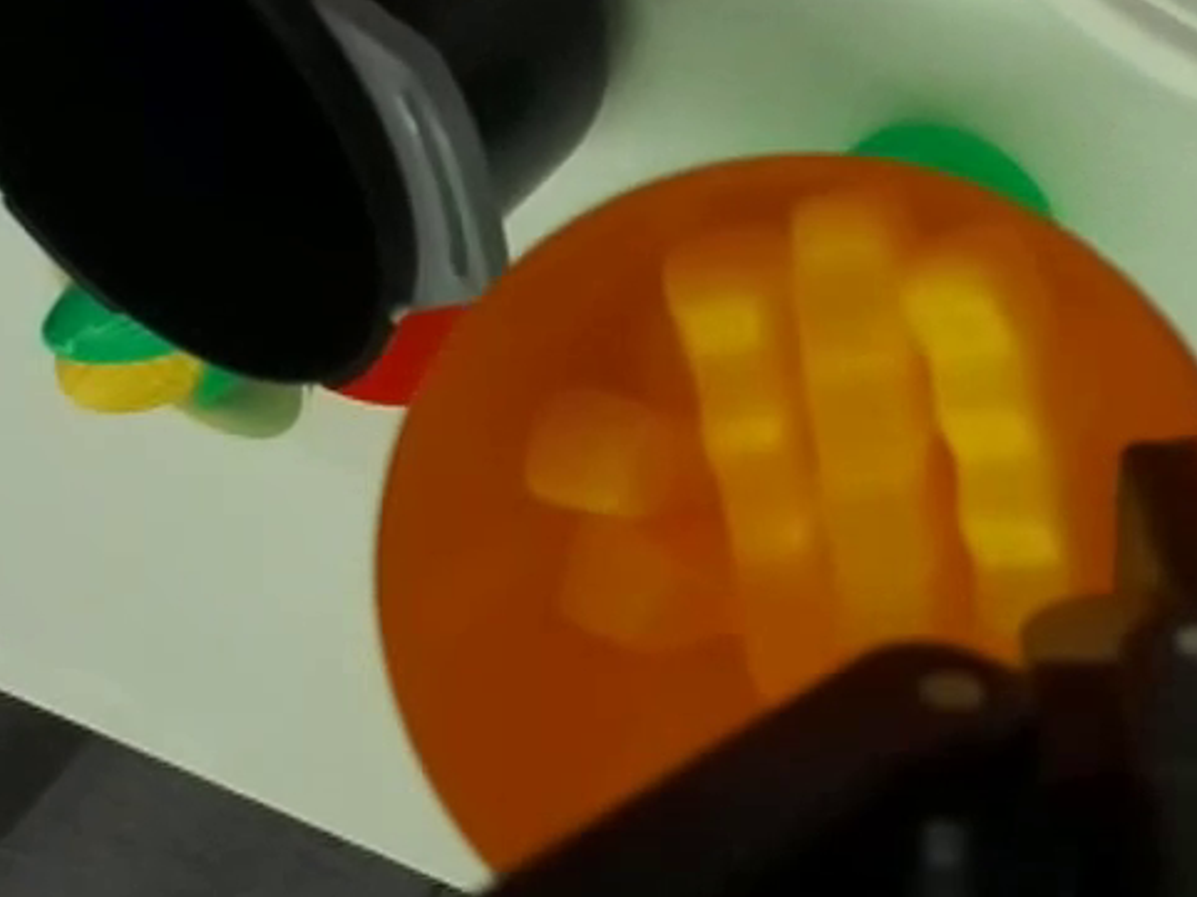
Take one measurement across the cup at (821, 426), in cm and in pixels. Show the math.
Actual span ~ 7.9 cm
Edges: (378, 609), (1143, 294)
Span in pixels = sqrt((1143 - 378)**2 + (609 - 294)**2) = 827 px
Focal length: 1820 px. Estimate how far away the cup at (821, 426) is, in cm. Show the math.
Depth = focal length * actual span / span in pixels = 1820 * 7.9 / 827 = 17.4 cm
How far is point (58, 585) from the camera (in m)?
0.70
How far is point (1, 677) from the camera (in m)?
0.80
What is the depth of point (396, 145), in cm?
31.3
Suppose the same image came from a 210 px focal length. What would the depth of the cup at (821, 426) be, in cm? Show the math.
Depth = focal length * actual span / span in pixels = 210 * 7.9 / 827 = 2.0 cm
